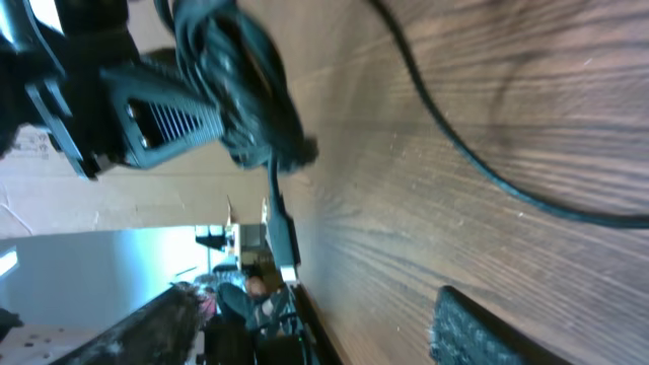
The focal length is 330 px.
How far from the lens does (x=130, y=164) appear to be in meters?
0.220

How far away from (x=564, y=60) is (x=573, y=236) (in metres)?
0.076

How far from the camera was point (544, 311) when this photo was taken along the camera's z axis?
15.2 cm

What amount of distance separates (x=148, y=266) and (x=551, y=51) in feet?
11.057

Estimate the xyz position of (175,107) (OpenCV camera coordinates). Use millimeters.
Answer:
(-86, -43, 192)

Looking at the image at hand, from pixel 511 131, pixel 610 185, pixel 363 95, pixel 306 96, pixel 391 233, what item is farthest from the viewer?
pixel 306 96

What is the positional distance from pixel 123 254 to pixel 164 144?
3.185 meters

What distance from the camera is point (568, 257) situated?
0.141 metres

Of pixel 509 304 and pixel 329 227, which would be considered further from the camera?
pixel 329 227

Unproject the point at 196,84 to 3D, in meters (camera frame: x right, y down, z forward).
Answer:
(-0.071, -0.054, 0.185)

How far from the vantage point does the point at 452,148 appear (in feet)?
0.682

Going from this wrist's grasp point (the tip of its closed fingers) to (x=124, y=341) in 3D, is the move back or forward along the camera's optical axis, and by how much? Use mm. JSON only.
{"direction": "back", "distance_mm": 33}

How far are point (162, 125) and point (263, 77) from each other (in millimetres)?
107

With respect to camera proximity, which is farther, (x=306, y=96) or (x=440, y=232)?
(x=306, y=96)

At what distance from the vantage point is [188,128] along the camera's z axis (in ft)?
0.653

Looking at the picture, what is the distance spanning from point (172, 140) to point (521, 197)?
0.201 meters

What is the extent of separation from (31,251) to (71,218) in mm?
2534

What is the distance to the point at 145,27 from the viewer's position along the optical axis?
0.754 meters

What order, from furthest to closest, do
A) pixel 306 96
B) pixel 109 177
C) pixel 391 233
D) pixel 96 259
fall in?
pixel 96 259 > pixel 109 177 > pixel 306 96 > pixel 391 233

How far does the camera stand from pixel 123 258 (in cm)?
286.3

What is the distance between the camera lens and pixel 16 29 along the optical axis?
0.214 m

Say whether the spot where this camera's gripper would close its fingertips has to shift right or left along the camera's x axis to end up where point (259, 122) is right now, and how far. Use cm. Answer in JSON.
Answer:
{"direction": "left", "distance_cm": 2.4}

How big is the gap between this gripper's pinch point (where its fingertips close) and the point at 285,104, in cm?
7.9

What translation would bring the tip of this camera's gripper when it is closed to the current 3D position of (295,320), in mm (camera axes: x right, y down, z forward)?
(-39, 176, 399)

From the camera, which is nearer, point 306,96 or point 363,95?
point 363,95

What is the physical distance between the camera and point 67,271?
2.736 meters

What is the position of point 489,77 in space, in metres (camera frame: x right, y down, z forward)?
(0.092, -0.056, 0.179)
